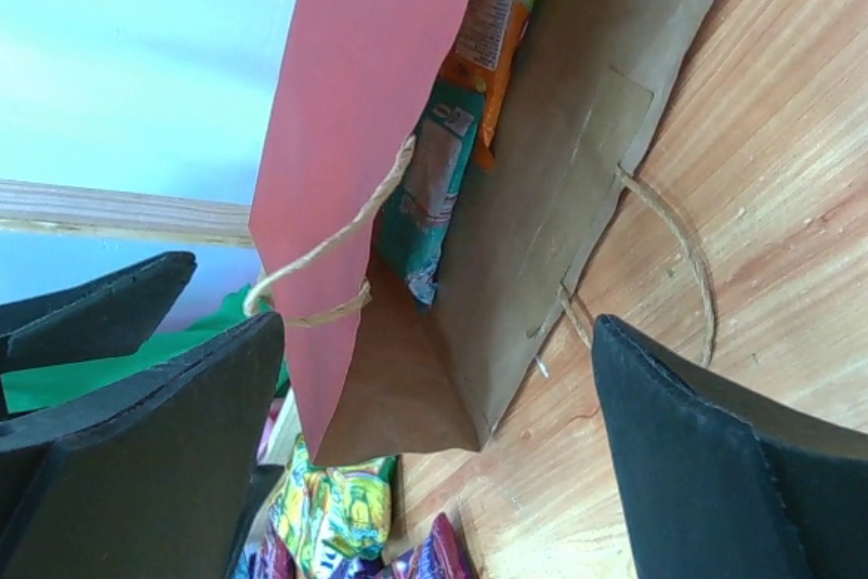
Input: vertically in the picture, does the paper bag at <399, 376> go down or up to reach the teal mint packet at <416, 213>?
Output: up
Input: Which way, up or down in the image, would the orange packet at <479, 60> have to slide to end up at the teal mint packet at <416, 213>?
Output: down
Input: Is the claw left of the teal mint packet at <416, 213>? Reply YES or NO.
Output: NO
